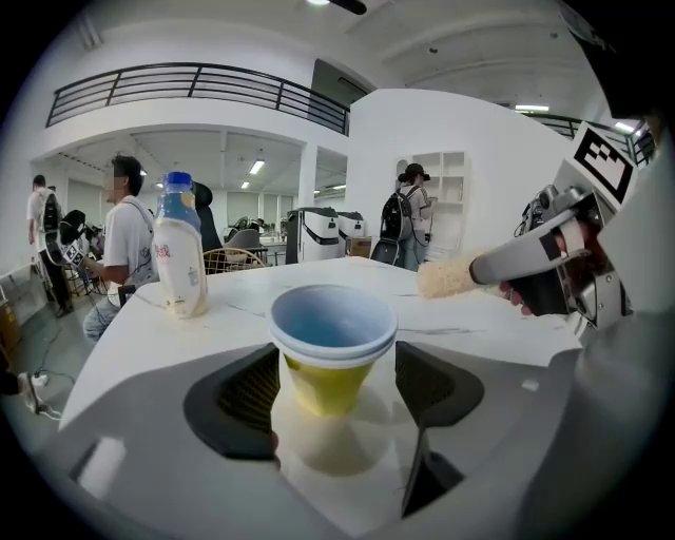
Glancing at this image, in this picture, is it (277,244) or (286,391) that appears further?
(277,244)

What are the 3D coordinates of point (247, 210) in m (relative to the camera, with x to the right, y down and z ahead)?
(-3.243, -2.073, 5.198)

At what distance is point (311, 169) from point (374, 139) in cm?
128.7

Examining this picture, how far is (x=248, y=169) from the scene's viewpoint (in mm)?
3883

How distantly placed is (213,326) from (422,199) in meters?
1.651

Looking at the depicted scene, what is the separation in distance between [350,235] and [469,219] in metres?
1.710

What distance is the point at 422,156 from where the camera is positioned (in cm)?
168.8

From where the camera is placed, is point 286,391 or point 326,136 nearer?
point 286,391

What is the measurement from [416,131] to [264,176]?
4.499m

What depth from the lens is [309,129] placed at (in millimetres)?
2347

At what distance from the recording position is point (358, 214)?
8.575 ft

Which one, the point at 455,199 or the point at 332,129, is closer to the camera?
the point at 455,199

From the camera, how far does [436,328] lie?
7.98 inches

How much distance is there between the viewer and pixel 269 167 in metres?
3.944

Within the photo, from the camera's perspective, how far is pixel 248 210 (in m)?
5.219

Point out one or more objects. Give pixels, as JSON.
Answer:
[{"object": "cup", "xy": [332, 334]}]

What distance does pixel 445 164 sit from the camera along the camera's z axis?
5.081 ft

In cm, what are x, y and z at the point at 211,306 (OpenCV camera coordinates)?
(-19.5, 6.2, 20.8)
